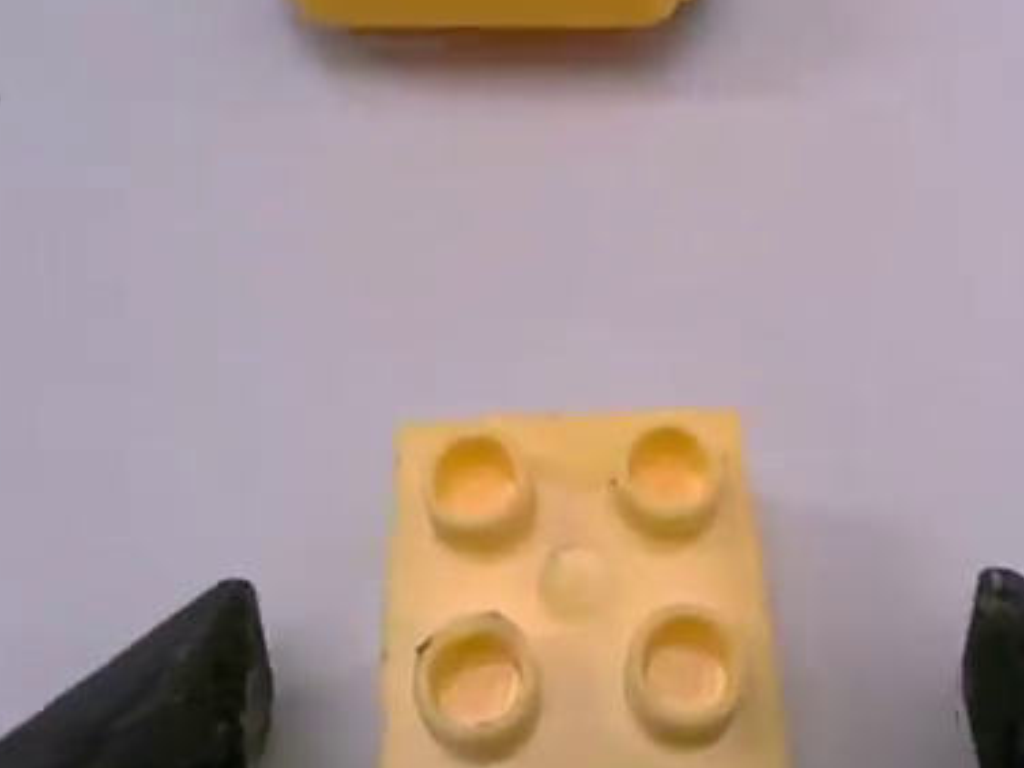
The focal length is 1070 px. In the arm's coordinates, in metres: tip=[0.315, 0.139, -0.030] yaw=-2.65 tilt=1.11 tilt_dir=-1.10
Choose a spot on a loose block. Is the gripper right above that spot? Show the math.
Loose block: pixel (576, 654)
Spot straight below the gripper: (621, 635)
Error right in the picture ≈ -0.004 m
Error up in the picture ≈ -0.005 m
Picture right, in the arm's axes = (cos(yaw), sin(yaw)) = (cos(-2.65), sin(-2.65)) = (-0.882, -0.472)
Picture up, in the arm's axes = (-sin(yaw), cos(yaw)) = (0.472, -0.882)
Move = error right · picture right + error up · picture up = -0.004 · (-0.882, -0.472) + (-0.005) · (0.472, -0.882) = (0.001, 0.006) m
Goal = tip + move = (0.315, 0.139) + (0.001, 0.006) = (0.316, 0.145) m
Distance to move = √(0.001² + 0.006²) = 0.006 m
Lined up (within 0.02 m)? 0.006 < 0.02, so yes
